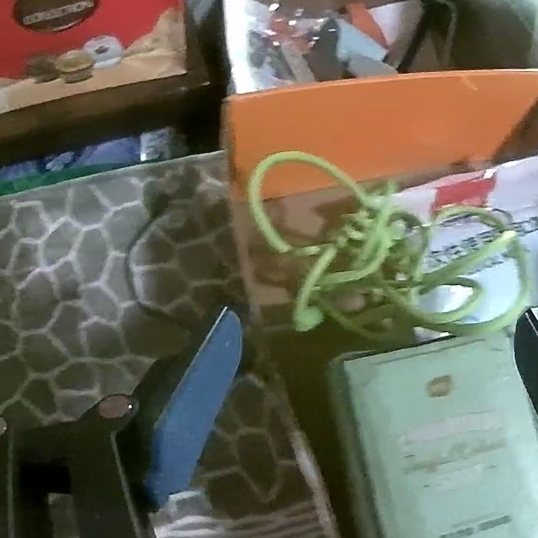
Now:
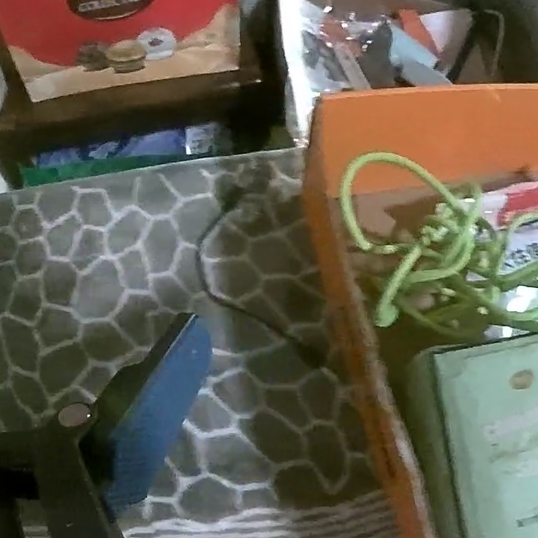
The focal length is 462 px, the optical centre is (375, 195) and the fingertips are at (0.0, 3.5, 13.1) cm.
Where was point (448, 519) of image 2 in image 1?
[367, 533]
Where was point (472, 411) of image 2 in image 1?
[385, 421]
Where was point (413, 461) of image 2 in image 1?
[315, 474]
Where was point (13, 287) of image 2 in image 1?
out of view
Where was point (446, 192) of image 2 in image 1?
[359, 190]
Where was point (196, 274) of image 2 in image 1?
[125, 283]
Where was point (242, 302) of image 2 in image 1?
[171, 309]
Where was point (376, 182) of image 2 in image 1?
[301, 181]
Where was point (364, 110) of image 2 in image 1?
[274, 108]
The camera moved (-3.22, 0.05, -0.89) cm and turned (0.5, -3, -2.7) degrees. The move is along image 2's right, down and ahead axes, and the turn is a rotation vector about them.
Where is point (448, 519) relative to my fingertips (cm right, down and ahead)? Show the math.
Same point in image 1: (367, 533)
Lens distortion: too large to triangulate
Depth by eye ≈ 15.9 cm
Right of the camera ≈ 3.1 cm
Down from the camera ≈ 13.7 cm
Offset = (right, down, depth) - fingertips = (3.1, 13.7, 15.9) - (0.0, 3.5, 13.1) = (3.1, 10.2, 2.8) cm
Between the fingers? no
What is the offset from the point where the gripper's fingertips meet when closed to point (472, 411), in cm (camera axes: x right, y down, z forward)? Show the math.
Same point in image 1: (385, 421)
Lens distortion: too large to triangulate
Depth by eye ≈ 17.6 cm
Right of the camera ≈ 4.1 cm
Down from the camera ≈ 9.1 cm
Offset = (right, down, depth) - fingertips = (4.1, 9.1, 17.6) - (0.0, 3.5, 13.1) = (4.1, 5.6, 4.5) cm
Between the fingers? no
